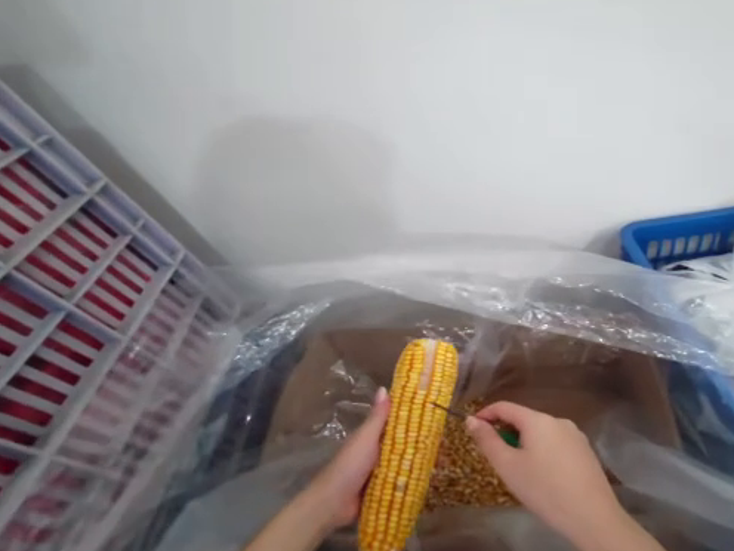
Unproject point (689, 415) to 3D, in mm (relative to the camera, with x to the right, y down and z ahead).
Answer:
(295, 172, 391)

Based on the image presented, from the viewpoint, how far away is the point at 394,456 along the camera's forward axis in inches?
15.12

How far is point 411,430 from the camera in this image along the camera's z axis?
0.389 m

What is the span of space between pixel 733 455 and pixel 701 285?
21.6cm

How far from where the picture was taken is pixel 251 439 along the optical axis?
0.620 m

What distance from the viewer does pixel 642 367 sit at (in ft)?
1.798

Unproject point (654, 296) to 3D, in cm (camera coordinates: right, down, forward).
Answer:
(32.3, 3.4, 47.2)

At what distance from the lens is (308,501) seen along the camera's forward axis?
1.216 ft

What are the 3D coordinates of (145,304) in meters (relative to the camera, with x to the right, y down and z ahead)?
(-0.202, 0.034, 0.507)

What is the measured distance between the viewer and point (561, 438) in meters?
0.290

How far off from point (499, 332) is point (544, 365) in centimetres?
8.4

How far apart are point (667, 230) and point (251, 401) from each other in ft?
2.002

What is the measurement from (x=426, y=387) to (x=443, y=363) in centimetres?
3.0

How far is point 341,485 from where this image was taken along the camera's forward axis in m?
0.381

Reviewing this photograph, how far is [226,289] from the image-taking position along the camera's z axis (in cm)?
64.1

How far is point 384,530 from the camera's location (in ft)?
1.188
